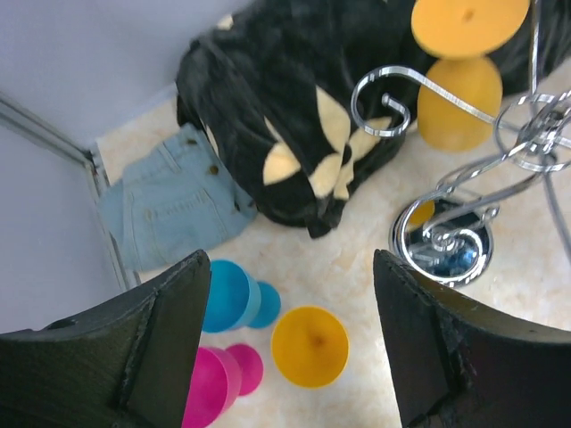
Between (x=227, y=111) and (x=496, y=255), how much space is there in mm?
439

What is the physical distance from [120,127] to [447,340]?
768 mm

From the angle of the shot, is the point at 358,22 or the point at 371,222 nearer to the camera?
the point at 358,22

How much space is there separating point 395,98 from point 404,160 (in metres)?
0.143

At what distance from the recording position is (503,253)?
508mm

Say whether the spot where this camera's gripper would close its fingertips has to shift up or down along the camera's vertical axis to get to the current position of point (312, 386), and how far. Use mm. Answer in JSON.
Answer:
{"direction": "down", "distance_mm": 155}

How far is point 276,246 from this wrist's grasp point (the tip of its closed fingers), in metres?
0.427

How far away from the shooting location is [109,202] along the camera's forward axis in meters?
0.625

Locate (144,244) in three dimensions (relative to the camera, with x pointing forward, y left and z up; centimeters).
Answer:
(55.4, 23.3, -4.8)

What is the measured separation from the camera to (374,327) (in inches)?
20.09

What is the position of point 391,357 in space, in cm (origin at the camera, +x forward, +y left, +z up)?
(12.2, -3.6, -5.0)

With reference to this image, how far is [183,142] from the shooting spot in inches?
22.53

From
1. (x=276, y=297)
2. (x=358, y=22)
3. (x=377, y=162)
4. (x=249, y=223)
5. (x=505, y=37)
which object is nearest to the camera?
(x=505, y=37)

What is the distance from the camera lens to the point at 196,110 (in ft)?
1.798

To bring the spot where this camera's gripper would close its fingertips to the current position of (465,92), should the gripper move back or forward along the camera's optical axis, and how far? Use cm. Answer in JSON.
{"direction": "forward", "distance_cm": 15.9}

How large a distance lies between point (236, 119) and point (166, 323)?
1.316 ft

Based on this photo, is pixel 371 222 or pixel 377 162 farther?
pixel 371 222

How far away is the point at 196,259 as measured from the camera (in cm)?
13.1

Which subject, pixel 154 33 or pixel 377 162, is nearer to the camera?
pixel 377 162

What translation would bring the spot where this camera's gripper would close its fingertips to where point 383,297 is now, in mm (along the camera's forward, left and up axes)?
(-18, -34, -12)

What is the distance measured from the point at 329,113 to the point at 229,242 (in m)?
0.278

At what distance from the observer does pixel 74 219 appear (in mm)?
614

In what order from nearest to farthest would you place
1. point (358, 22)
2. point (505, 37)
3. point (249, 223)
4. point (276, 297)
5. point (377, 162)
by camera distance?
point (505, 37), point (358, 22), point (377, 162), point (276, 297), point (249, 223)

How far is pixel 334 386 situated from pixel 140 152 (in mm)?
547

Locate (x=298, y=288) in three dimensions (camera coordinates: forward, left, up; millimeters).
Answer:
(547, -13, -116)

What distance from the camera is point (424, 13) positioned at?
25.8 cm

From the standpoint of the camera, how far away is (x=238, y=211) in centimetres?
56.8
